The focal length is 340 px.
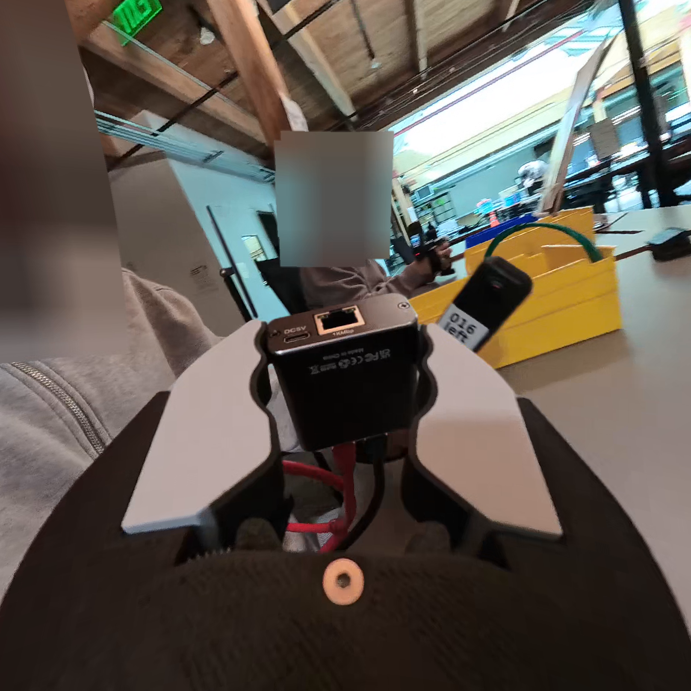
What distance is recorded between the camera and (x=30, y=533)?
0.213 meters

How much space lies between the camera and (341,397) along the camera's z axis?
0.131 m

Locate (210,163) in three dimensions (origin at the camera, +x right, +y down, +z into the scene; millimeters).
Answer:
(-1855, -2475, 4698)

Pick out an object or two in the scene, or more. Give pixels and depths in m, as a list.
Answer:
- grey hoodie (24, 444): 0.228 m
- small black switch (346, 378): 0.126 m
- pale grey table (601, 422): 0.291 m

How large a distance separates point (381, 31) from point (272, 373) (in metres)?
5.650

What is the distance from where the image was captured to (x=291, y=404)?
0.422 feet

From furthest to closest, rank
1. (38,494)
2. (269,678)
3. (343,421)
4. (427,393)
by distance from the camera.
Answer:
(38,494)
(343,421)
(427,393)
(269,678)

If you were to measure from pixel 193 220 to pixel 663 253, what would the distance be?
177.25 inches

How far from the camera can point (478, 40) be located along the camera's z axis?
16.303 feet

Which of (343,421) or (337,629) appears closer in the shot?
(337,629)

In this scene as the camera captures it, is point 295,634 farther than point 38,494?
No

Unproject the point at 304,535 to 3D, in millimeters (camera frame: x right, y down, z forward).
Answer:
(-44, 200, 361)

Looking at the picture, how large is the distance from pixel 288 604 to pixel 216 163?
567.3cm

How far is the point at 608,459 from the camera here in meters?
0.253

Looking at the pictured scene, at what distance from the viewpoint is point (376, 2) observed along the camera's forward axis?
385.9 cm

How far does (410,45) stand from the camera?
4914 millimetres

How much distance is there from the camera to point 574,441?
0.284m

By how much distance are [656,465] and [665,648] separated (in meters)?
0.251
